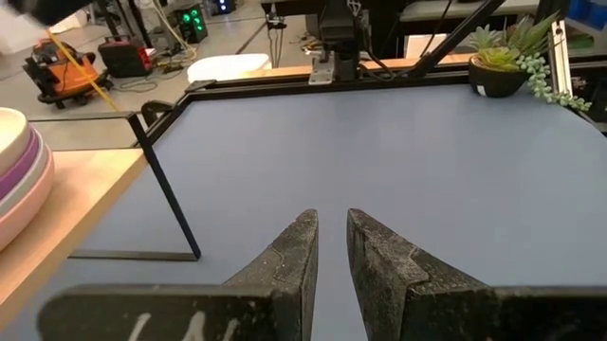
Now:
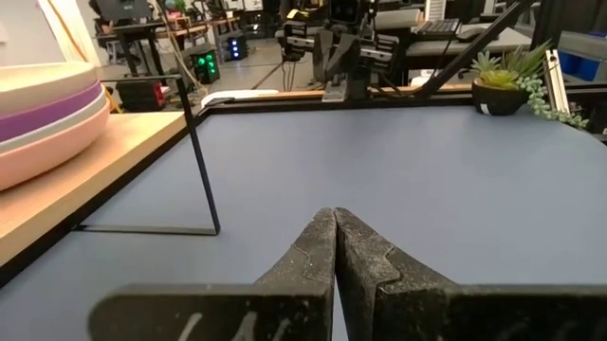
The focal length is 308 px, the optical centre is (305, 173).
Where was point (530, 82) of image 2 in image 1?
[532, 62]
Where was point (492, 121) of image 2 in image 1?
[490, 104]
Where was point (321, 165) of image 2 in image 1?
[306, 167]
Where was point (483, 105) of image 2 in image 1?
[479, 87]
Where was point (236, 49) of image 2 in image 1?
[223, 2]
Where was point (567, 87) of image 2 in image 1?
[572, 61]
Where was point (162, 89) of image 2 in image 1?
[147, 52]
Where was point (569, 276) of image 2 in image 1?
hidden
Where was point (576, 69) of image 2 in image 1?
[586, 15]
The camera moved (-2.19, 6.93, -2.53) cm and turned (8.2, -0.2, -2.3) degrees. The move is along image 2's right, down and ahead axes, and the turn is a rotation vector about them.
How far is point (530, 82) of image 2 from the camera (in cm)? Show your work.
In image 1: (532, 62)
Lens distortion: small
Without the rotation = (532, 62) rotated by (-8.2, 0.2, 2.3) degrees = (528, 118)
Shift in y = 118 - 82 = 36 px
Pixels from centre = 118 - 173 = -55 px
Depth = (focal length * move down - pixels from centre * move ahead) / shift = (308 * 6.93 - (-55) * (-2.53)) / 36 = (2134.44 - 139.15) / 36 = 1995.29 / 36 = 55.4 cm
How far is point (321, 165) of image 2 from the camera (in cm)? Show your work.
In image 1: (306, 167)
Lens distortion: small
Without the rotation = (306, 167) rotated by (-8.2, 0.2, 2.3) degrees = (306, 211)
Shift in y = 211 - 165 = 46 px
Pixels from centre = 211 - 173 = 38 px
Depth = (focal length * move down - pixels from centre * move ahead) / shift = (308 * 6.93 - 38 * (-2.53)) / 46 = (2134.44 - (-96.14)) / 46 = 2230.58 / 46 = 48.5 cm
